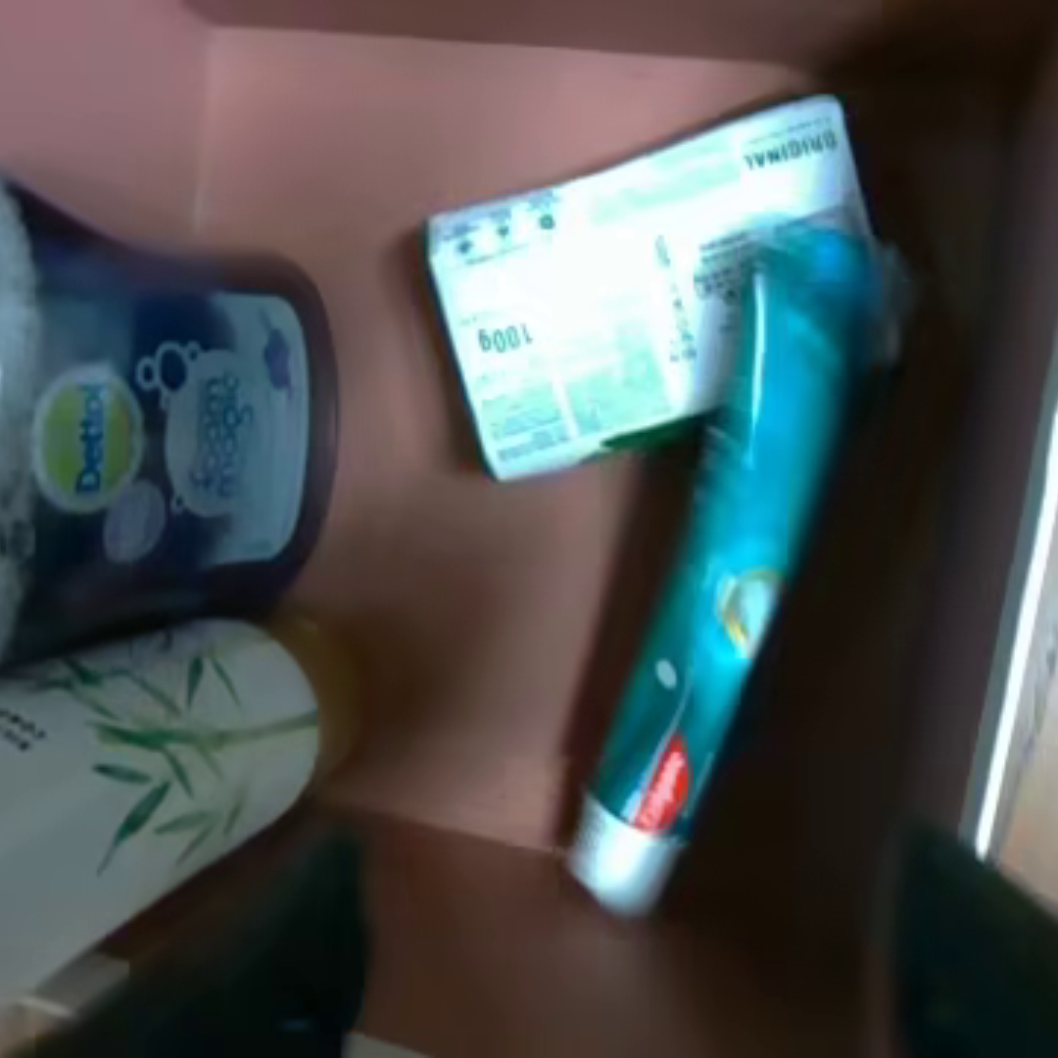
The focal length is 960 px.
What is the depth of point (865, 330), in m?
0.18
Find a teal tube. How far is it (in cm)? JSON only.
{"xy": [812, 304], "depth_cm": 17.8}
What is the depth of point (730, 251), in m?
0.18
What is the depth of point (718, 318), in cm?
18.3
